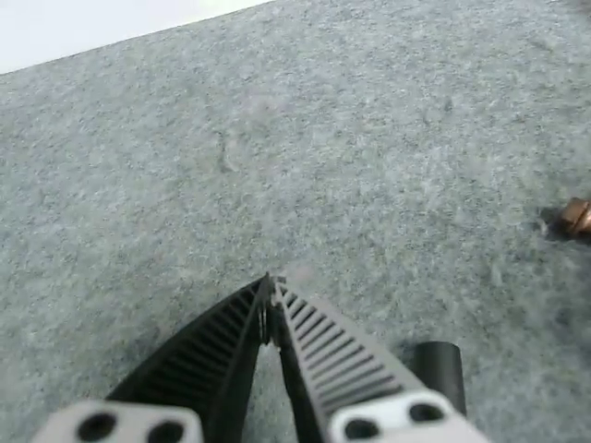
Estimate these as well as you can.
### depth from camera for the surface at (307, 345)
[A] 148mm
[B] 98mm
[B]

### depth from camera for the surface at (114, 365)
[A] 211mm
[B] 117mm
[A]

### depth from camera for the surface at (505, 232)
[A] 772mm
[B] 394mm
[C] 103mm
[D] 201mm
[D]

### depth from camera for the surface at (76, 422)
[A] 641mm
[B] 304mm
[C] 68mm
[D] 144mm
[C]

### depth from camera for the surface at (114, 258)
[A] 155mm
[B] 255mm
[B]

